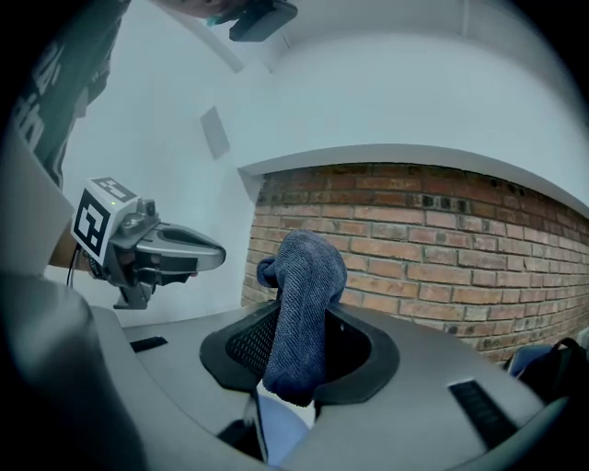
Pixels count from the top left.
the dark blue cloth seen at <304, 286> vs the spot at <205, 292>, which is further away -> the spot at <205, 292>
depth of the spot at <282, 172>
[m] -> 0.708 metres
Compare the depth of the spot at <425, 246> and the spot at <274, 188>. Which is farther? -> the spot at <274, 188>
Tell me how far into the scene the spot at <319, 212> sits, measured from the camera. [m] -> 0.578 metres
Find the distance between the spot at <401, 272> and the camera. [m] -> 0.417 metres
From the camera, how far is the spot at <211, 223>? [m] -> 0.541 metres
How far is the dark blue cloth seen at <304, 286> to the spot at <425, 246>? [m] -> 0.539 metres
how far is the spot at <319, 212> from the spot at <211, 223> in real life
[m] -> 0.469 metres
